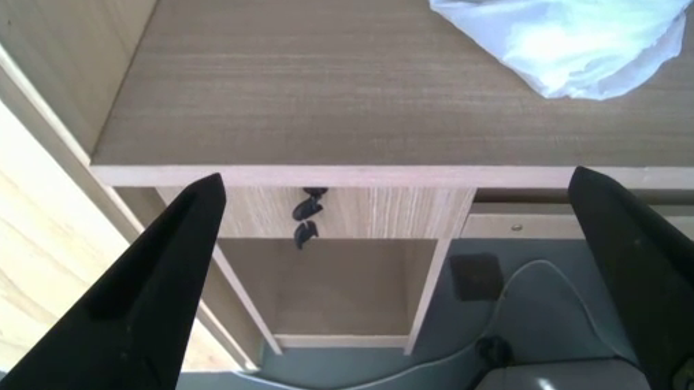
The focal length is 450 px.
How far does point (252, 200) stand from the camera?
43.1 cm

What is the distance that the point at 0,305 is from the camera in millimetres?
580

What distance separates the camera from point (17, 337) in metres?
0.693

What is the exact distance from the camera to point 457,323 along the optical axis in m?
0.993

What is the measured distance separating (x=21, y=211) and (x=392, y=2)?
414 millimetres

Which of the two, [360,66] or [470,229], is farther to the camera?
[470,229]

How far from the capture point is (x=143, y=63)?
0.427m

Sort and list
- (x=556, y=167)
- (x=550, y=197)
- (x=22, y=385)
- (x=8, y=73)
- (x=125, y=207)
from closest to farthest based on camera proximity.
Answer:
(x=22, y=385) → (x=8, y=73) → (x=556, y=167) → (x=125, y=207) → (x=550, y=197)

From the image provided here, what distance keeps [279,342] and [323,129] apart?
0.677 m

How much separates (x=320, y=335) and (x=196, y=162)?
2.020 feet

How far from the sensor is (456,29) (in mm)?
460

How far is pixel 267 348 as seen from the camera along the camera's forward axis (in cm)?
98.5

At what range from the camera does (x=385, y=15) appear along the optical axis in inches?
18.54

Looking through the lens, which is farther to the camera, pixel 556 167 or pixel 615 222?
pixel 556 167

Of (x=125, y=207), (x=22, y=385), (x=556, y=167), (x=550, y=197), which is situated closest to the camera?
(x=22, y=385)

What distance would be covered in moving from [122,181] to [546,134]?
1.186 ft

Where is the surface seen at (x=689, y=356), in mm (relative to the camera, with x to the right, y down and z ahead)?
(65, 30, 81)

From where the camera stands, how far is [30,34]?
0.995 ft

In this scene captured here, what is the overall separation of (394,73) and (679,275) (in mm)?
362

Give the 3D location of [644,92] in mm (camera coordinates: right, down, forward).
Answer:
(278, -96, 411)

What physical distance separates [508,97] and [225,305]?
1.754ft

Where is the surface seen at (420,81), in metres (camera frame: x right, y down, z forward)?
(0.070, -0.105, 0.416)

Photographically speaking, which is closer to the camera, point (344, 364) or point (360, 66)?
point (360, 66)
